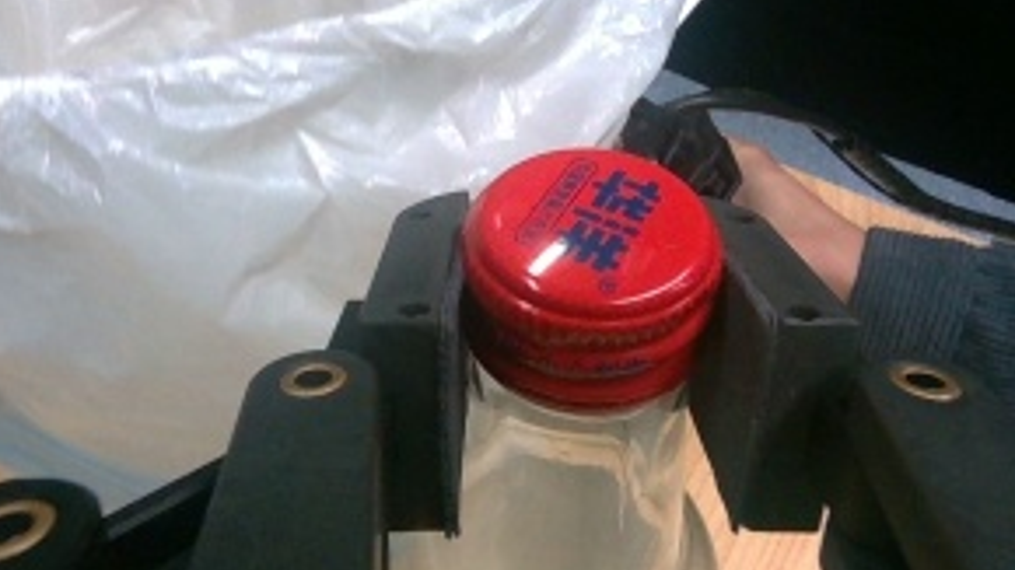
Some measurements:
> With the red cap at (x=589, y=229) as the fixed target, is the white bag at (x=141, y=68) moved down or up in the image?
down
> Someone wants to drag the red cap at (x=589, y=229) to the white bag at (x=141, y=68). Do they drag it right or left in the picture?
left
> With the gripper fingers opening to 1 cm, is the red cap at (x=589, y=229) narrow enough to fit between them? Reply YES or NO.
NO
